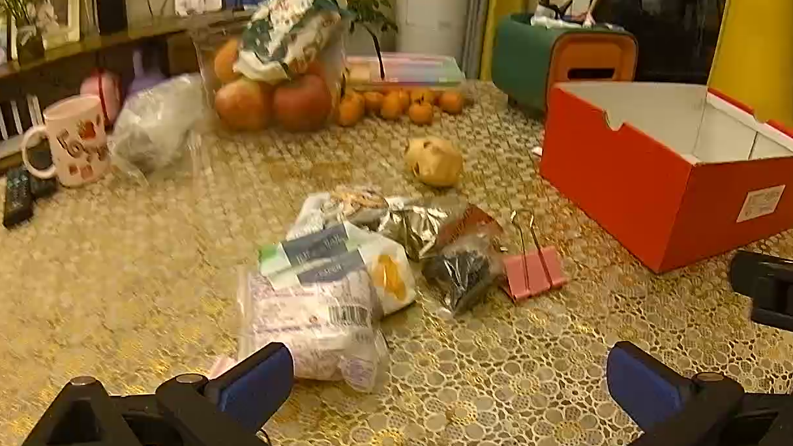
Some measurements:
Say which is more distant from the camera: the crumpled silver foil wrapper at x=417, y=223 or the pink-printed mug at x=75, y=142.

the pink-printed mug

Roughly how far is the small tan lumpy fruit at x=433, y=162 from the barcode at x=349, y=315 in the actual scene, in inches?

approx. 9.6 inches

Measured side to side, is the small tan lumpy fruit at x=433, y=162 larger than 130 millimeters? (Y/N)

N

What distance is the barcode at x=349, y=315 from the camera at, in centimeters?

approx. 27.6 centimeters

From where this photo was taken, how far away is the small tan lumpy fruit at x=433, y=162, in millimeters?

approx. 484 millimeters

